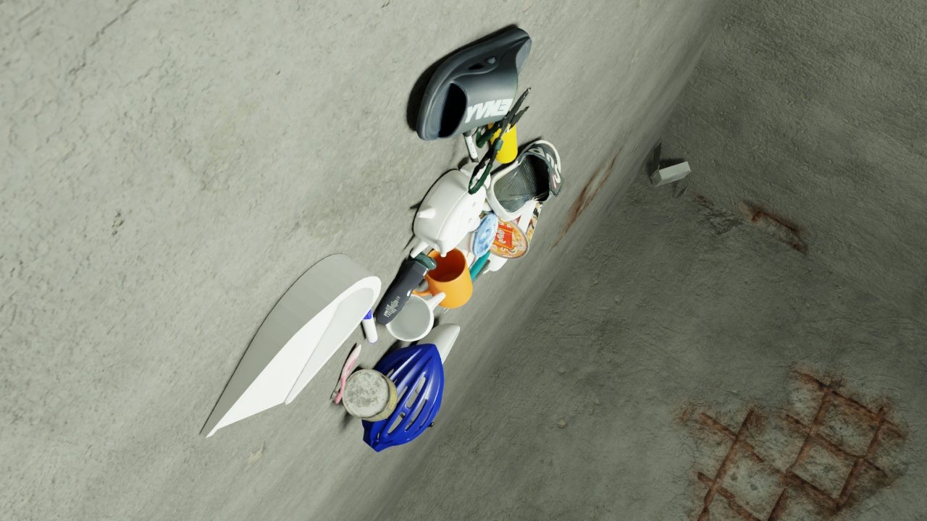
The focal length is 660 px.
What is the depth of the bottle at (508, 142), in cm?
107.4
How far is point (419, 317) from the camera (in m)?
1.14
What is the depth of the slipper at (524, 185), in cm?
127.9
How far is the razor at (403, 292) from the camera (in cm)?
110.5
